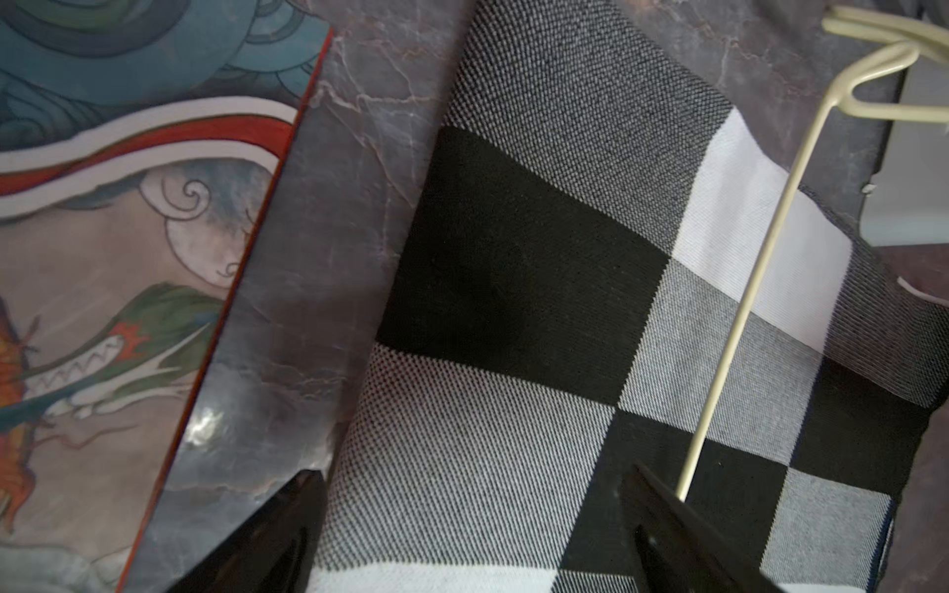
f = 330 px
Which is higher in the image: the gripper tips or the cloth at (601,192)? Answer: the cloth at (601,192)
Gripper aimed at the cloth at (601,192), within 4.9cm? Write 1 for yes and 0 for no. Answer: 0
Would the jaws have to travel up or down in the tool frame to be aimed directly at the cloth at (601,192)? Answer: up
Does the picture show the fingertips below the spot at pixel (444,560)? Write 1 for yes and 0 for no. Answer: 0
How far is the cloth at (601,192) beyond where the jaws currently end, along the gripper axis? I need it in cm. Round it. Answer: approximately 9cm
